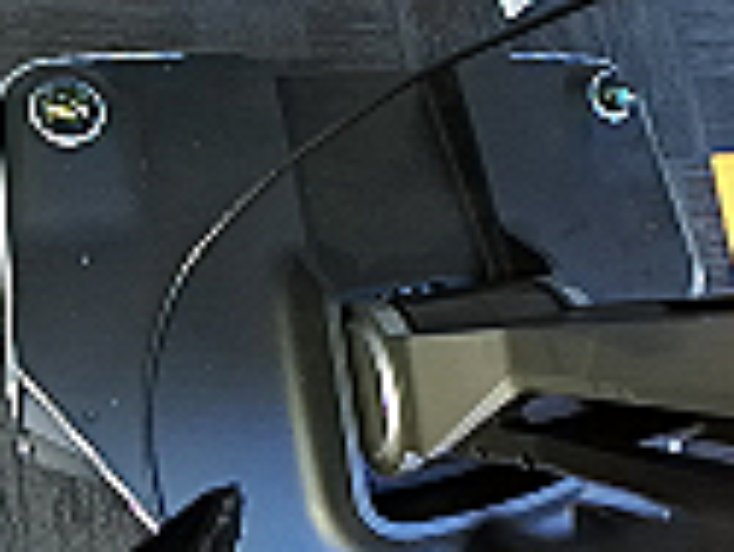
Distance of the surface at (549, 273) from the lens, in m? 0.47m
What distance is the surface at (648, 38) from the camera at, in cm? 107cm
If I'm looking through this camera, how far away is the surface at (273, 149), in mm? 449mm
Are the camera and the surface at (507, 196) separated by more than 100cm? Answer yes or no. no
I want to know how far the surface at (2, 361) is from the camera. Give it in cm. 57cm
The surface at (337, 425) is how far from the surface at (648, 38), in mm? 1046mm
